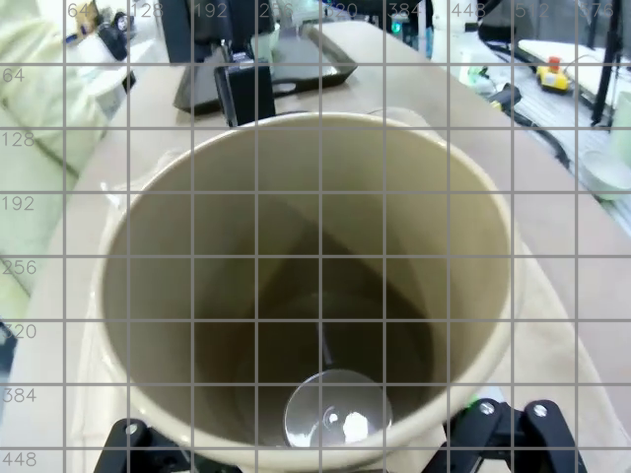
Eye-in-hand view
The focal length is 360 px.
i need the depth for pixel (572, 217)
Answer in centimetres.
27.7 cm.
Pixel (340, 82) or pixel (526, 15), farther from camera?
Pixel (526, 15).
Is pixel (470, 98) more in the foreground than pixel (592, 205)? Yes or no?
No.
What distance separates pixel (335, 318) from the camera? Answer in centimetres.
16.3 cm.
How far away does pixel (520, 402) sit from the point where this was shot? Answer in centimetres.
16.8 cm.
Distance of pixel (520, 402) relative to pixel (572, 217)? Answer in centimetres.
20.4 cm.
